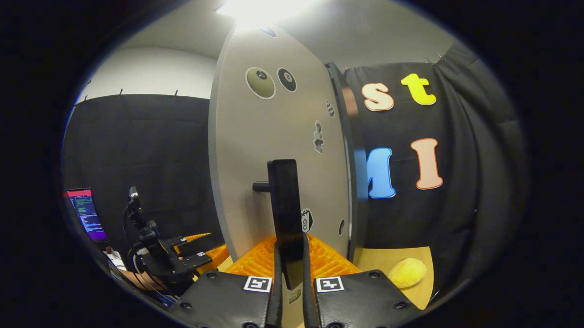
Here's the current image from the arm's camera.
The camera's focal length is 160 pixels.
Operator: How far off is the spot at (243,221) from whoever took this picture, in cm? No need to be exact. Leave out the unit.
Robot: 11
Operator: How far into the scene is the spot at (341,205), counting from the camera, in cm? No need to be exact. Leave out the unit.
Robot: 31
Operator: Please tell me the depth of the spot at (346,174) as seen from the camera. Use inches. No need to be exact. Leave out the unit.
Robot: 14
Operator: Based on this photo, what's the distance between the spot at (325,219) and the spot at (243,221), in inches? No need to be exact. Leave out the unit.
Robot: 7
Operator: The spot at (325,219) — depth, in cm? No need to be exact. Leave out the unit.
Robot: 24
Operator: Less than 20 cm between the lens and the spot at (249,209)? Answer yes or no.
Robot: yes
